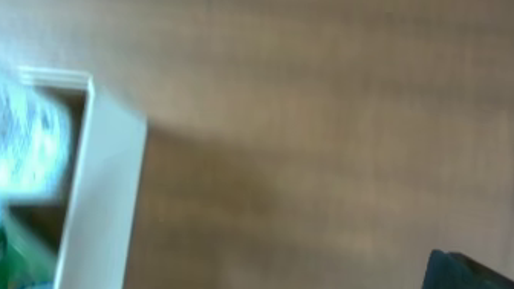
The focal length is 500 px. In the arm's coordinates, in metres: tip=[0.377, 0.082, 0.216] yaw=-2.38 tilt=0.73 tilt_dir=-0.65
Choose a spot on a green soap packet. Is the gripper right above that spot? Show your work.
Green soap packet: pixel (0, 260)
Where the gripper would land: (251, 247)
Error right in the picture: about -0.154 m
Error up in the picture: about -0.009 m
Picture right, in the arm's axes = (cos(yaw), sin(yaw)) = (cos(-2.38), sin(-2.38)) = (-0.724, -0.690)
Picture up, in the arm's axes = (-sin(yaw), cos(yaw)) = (0.690, -0.724)
Move = error right * picture right + error up * picture up = -0.154 * (-0.724, -0.690) + (-0.009) * (0.690, -0.724) = (0.105, 0.113) m
Target = tip + move = (0.377, 0.082) + (0.105, 0.113) = (0.482, 0.195) m
Distance to move = sqrt(0.105^2 + 0.113^2) = 0.154 m
Lined up (within 0.02 m)? 0.154 >= 0.02, so no
